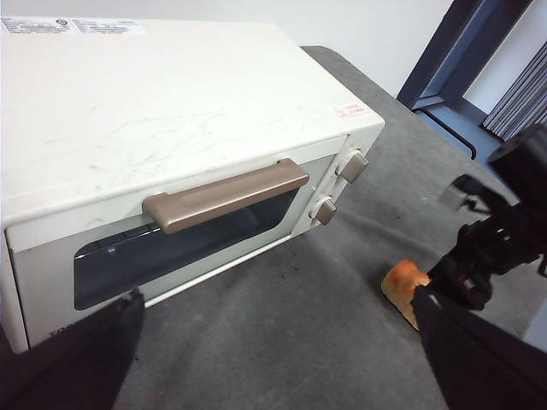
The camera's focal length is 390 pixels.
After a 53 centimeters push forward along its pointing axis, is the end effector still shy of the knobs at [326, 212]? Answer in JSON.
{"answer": false}
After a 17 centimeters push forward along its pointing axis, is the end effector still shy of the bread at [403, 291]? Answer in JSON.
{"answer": true}
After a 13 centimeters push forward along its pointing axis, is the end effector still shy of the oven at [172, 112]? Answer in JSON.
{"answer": true}
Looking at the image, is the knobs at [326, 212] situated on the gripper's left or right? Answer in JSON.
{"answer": "right"}
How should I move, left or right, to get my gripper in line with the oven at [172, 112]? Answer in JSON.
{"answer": "left"}
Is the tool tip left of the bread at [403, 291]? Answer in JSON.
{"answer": true}
